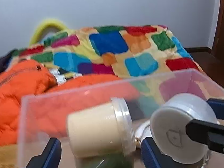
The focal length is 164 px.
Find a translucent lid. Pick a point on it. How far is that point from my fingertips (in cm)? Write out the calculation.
Where the fingertips would meet: at (101, 141), depth ≈ 13.1 cm
Translucent lid: at (124, 125), depth ≈ 15.8 cm
Ahead = object depth - fingertip depth = 15.8 - 13.1 = 2.7 cm
Right of the fingertips ≈ 2.2 cm
Down from the fingertips ≈ -0.9 cm
Total distance = √(ahead² + right² + down²) = √(2.7² + 2.2² + (-0.9)²) = 3.6 cm
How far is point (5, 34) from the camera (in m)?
1.310
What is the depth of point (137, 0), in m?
1.454
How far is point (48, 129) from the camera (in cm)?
20.7
